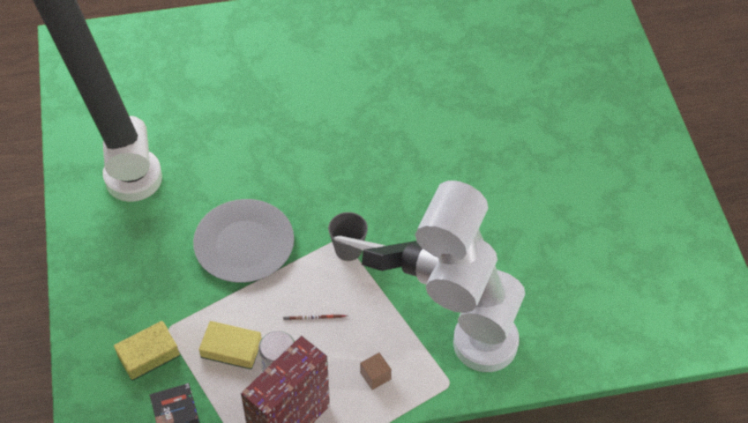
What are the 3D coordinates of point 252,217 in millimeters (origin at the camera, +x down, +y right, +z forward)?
(12, -245, 2446)

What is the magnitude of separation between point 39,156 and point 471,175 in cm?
143.2

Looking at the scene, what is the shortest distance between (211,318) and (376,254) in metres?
0.427

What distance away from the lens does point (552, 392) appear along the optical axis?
223.1 centimetres

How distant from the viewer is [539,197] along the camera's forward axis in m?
2.489

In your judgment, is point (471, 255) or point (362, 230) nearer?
point (471, 255)

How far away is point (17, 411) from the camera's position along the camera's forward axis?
2932mm

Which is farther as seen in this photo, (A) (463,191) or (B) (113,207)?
(B) (113,207)

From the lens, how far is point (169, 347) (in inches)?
88.00

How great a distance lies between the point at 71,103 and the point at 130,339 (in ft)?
2.103

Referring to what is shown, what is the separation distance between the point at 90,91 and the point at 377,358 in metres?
0.720

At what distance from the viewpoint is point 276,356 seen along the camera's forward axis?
213.1 centimetres

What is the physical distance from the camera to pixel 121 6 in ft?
12.220

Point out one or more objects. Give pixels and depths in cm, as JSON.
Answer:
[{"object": "box", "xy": [290, 387], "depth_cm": 201.7}, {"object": "plate", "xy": [243, 240], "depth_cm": 241.8}]

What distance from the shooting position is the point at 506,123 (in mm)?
2602

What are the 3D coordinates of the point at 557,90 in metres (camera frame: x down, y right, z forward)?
(-0.266, 0.404, 2.658)

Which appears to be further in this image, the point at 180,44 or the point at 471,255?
the point at 180,44

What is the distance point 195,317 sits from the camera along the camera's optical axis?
2.316 meters
